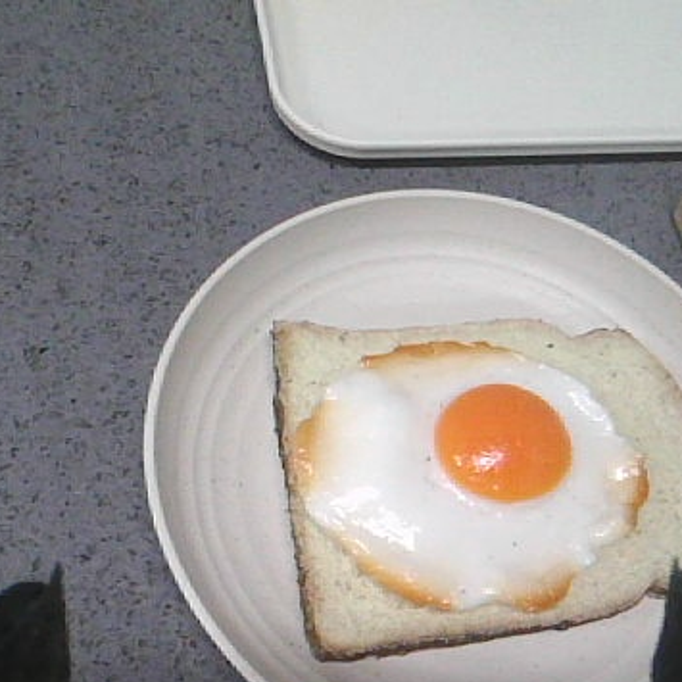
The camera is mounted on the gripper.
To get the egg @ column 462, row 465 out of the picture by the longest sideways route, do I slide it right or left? left
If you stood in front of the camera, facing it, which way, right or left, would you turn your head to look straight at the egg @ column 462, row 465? left
